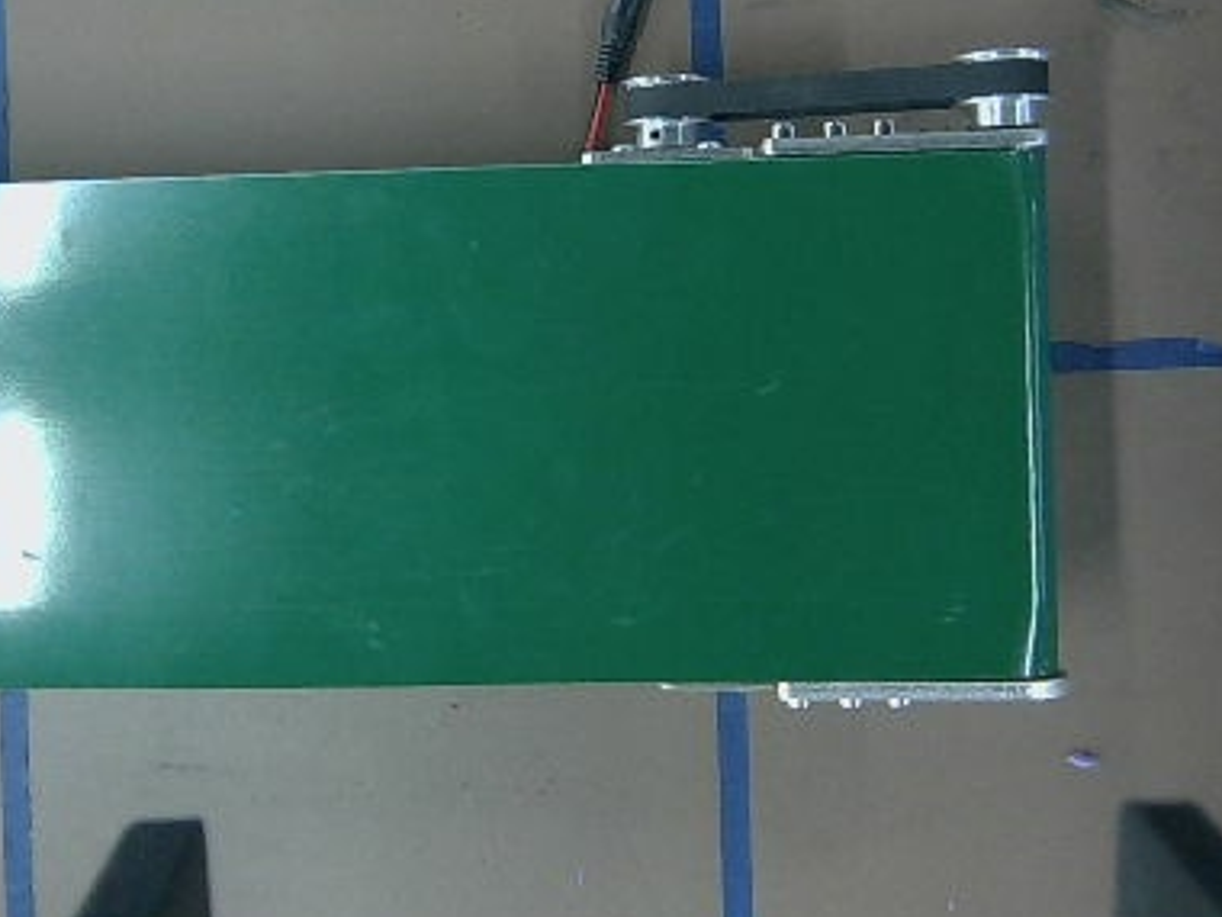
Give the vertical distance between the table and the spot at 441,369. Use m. 0.068 metres
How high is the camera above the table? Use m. 0.494 metres
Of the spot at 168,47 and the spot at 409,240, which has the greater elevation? the spot at 409,240
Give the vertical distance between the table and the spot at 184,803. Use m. 0.000 metres
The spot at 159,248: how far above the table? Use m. 0.068 metres
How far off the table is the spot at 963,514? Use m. 0.068 metres
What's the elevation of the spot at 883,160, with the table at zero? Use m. 0.069 metres
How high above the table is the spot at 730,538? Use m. 0.068 metres
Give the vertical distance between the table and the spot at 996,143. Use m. 0.070 metres
